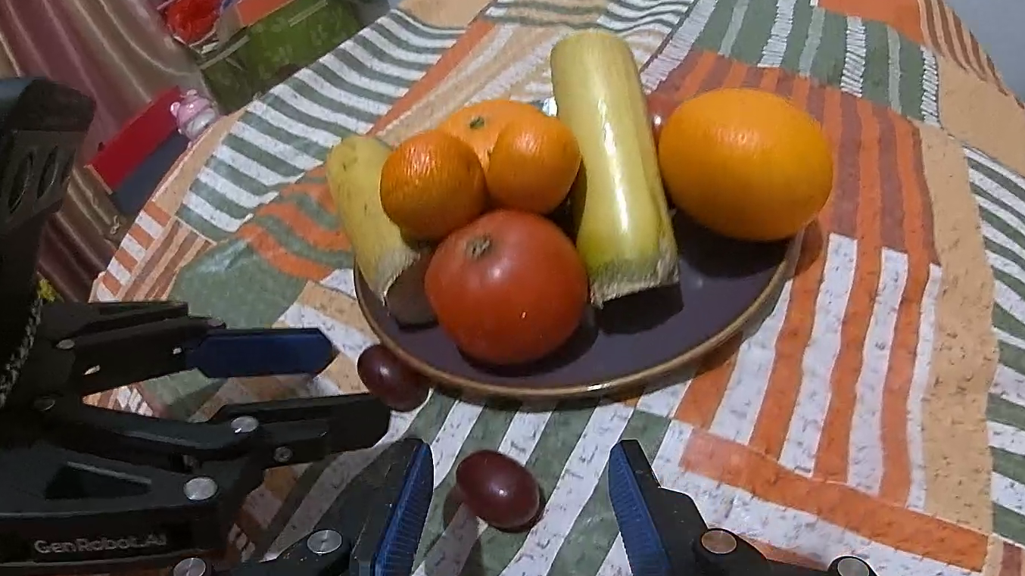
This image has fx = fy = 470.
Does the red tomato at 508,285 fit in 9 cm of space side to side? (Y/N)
Y

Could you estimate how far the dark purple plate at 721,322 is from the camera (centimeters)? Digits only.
13.8

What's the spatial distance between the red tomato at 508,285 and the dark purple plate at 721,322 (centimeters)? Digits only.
6.8

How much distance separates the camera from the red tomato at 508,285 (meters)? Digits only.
0.132

